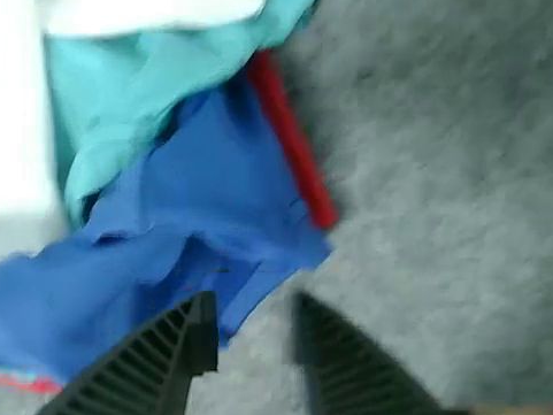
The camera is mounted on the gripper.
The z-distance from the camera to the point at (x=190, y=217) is 16 cm.
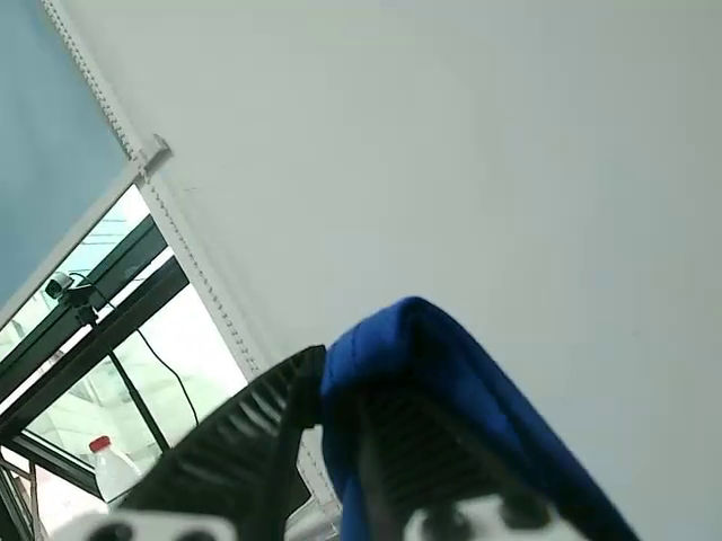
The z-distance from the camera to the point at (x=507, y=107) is 47 cm.
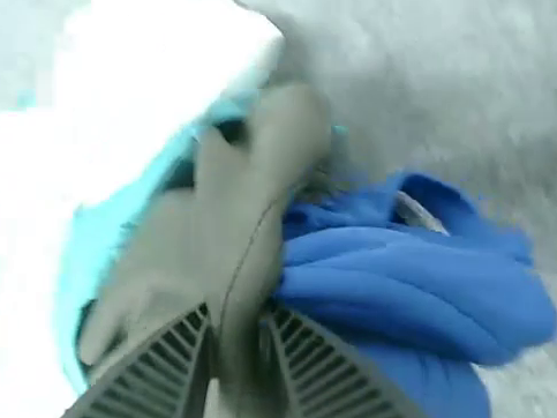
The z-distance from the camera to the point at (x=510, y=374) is 24 cm.
